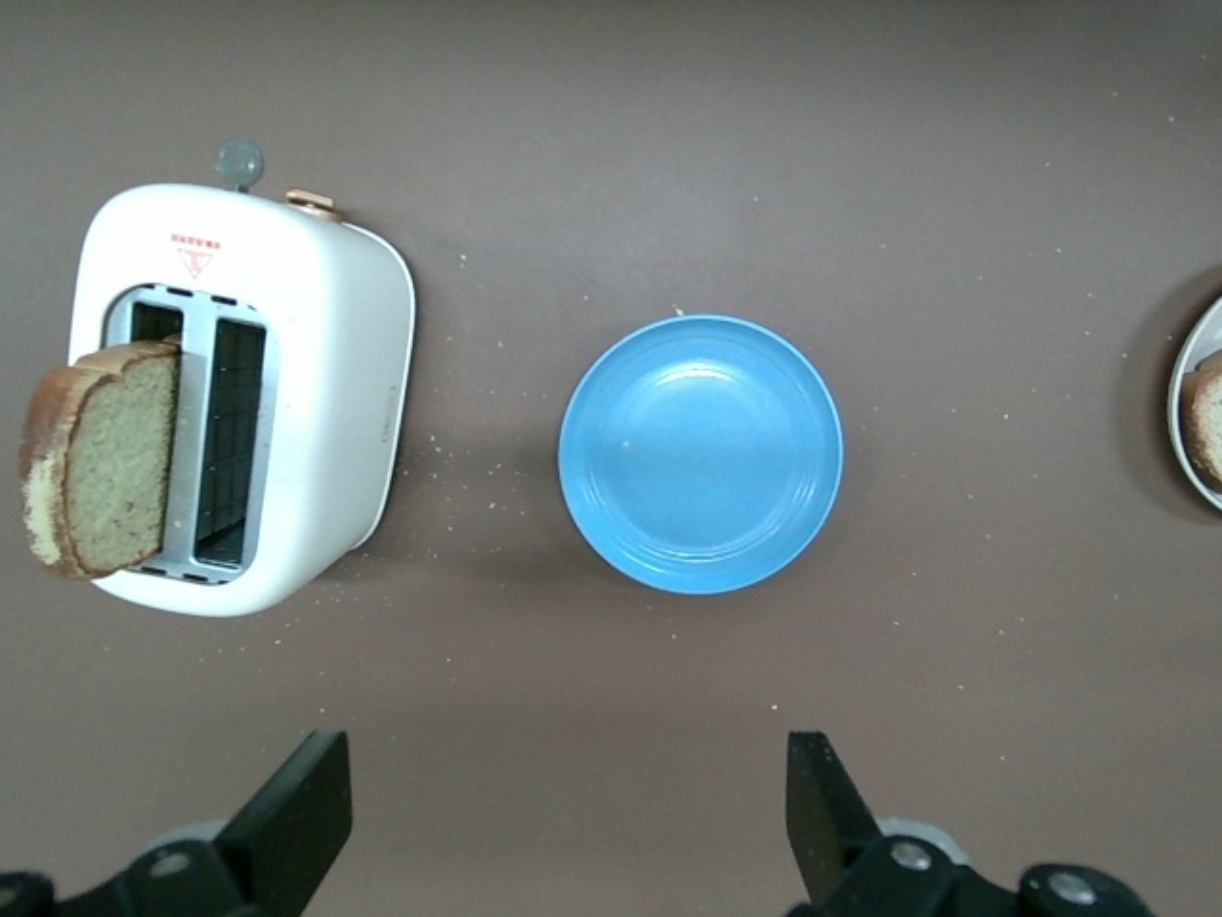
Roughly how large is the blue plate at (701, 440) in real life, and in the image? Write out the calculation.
Real size ≈ 19.7 cm
Edge pixels: (560, 454), (842, 454)
Apparent size = 842 - 560 = 282 px
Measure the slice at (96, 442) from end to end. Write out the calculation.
Real size ≈ 10.3 cm
Edge pixels: (87, 577), (103, 350)
Apparent size = sqrt((103 - 87)^2 + (577 - 350)^2) = 228 px
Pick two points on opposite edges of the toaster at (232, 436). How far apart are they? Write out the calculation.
Real size ≈ 21.6 cm
Edge pixels: (216, 616), (254, 198)
Apparent size = sqrt((254 - 216)^2 + (616 - 198)^2) = 420 px
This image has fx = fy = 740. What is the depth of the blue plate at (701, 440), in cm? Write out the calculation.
Distance = focal length * real size / apparent size = 740 * 19.7 / 282 = 51.7 cm
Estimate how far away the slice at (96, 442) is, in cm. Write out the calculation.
Distance = focal length * real size / apparent size = 740 * 10.3 / 228 = 33.4 cm
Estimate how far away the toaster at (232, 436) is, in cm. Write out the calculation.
Distance = focal length * real size / apparent size = 740 * 21.6 / 420 = 38.1 cm
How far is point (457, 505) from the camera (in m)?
0.545
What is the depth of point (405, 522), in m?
0.547
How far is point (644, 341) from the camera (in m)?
0.506
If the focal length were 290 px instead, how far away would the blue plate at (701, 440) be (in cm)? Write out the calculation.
Distance = focal length * real size / apparent size = 290 * 19.7 / 282 = 20.3 cm
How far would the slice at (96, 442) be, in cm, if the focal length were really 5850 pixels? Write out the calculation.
Distance = focal length * real size / apparent size = 5850 * 10.3 / 228 = 264.3 cm
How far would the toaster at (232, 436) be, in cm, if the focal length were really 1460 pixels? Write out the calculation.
Distance = focal length * real size / apparent size = 1460 * 21.6 / 420 = 75.1 cm
